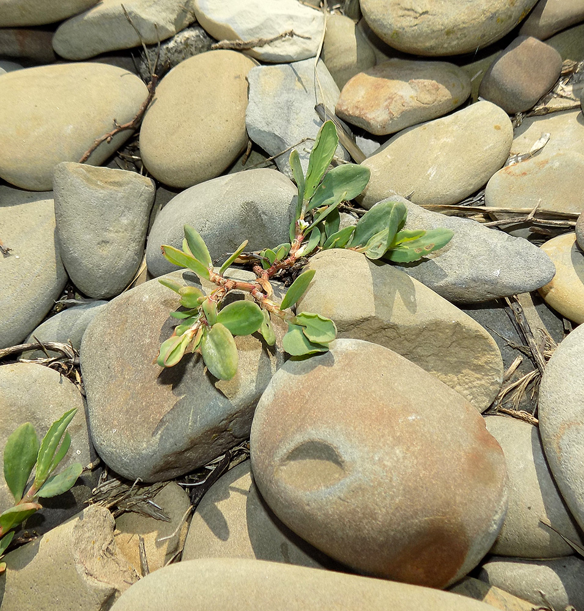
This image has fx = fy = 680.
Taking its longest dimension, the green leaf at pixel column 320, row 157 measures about 25 millimetres.
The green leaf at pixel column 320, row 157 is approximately 7 millimetres in width.
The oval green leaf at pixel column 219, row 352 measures 9 millimetres across.
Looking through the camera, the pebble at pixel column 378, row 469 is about 163 millimetres away.
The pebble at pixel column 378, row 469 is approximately 67 millimetres in width.
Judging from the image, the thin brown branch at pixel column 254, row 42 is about 36 millimetres long.
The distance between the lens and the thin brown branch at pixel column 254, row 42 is 249 millimetres.
